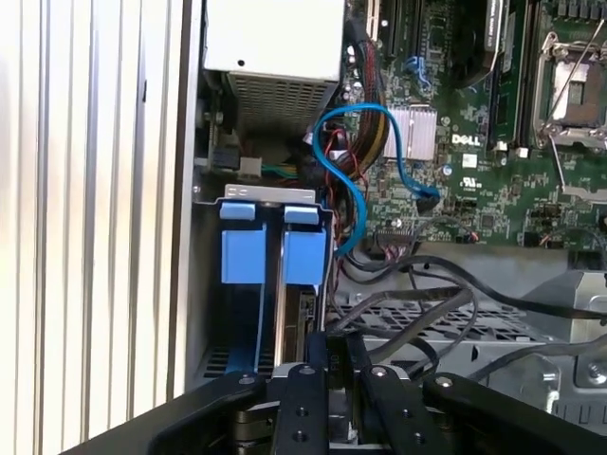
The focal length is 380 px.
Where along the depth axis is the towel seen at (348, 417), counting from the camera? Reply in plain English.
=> I can't see the towel here.
